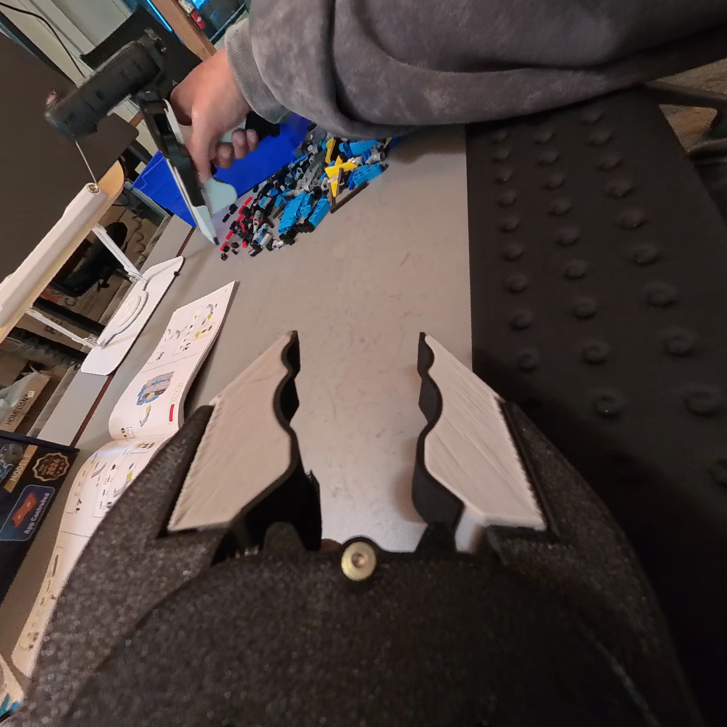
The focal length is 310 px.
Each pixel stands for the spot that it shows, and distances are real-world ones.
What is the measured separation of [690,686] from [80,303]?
3936 millimetres

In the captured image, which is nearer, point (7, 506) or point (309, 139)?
point (7, 506)

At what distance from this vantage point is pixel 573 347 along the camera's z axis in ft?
0.406

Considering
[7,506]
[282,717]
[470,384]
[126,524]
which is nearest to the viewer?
[282,717]

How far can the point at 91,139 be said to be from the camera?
0.414 m

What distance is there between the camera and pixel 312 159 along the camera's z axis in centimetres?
39.0

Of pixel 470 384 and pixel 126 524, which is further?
pixel 470 384

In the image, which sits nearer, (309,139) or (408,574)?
(408,574)

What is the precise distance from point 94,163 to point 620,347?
0.606 metres

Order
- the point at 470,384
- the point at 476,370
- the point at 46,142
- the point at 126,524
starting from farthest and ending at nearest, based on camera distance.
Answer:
the point at 46,142
the point at 476,370
the point at 470,384
the point at 126,524

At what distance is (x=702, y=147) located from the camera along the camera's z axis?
0.144m

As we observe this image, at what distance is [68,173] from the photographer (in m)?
0.393

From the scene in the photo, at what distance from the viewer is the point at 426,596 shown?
0.155 feet

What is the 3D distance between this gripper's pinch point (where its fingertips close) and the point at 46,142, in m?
0.535

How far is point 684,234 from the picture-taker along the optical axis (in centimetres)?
12.2

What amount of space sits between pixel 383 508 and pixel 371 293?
0.149 m

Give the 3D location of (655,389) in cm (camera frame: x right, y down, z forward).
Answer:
(10.0, 0.9, 10.4)

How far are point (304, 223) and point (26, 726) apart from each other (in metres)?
0.352

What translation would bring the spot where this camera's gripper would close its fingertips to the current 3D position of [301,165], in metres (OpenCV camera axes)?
(-0.085, -0.259, 0.269)

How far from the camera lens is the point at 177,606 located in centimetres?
4.6

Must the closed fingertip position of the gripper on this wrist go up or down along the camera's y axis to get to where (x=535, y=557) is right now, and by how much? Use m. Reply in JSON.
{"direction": "down", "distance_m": 0.050}

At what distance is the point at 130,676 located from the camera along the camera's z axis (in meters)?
0.040

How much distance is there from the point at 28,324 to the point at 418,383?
336.9 cm

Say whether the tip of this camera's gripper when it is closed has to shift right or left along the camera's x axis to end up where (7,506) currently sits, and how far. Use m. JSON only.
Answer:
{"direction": "left", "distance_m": 0.369}

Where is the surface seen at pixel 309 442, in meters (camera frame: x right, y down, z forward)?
(-0.035, 0.051, 0.199)

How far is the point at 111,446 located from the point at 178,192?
427mm

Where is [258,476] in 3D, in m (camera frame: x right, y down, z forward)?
(-0.024, 0.026, 0.070)
